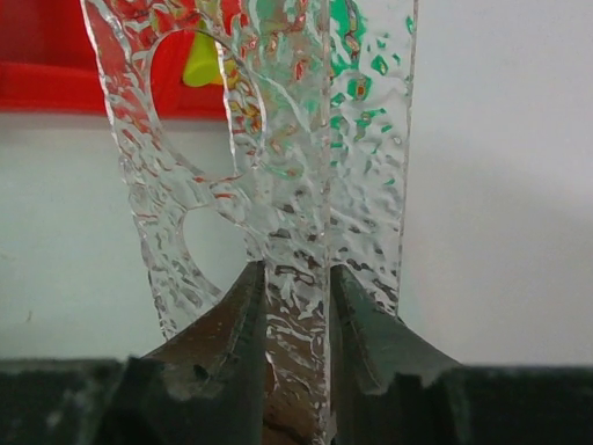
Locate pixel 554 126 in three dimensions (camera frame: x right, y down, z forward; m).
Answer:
(0.282, -0.104, 0.537)

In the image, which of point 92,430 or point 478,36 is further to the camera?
point 478,36

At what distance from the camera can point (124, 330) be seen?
325 mm

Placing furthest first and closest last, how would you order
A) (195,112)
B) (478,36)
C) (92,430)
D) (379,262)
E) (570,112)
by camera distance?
(478,36) → (570,112) → (195,112) → (379,262) → (92,430)

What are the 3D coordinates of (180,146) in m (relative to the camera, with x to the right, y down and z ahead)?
(-0.092, -0.060, 0.395)

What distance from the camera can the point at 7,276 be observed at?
28.0 centimetres

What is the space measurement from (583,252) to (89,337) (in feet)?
1.62

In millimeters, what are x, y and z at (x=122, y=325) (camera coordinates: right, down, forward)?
(-113, 66, 324)

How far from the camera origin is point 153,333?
1.116ft

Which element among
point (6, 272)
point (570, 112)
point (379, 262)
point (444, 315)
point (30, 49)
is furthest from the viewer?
point (444, 315)

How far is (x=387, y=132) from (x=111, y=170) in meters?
0.24

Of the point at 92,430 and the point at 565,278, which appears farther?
the point at 565,278

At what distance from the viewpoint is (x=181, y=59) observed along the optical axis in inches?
13.05

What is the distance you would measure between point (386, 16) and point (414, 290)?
0.53 metres

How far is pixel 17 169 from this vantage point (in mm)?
298

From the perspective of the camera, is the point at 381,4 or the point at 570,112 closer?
the point at 381,4

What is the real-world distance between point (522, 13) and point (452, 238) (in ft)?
0.88

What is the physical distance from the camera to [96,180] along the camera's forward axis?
0.34 meters

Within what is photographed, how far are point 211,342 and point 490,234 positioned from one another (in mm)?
561

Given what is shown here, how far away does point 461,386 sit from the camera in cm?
3.4

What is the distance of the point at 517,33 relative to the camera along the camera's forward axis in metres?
0.55

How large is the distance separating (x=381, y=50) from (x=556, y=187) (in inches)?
18.45

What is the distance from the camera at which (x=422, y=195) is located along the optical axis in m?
0.64
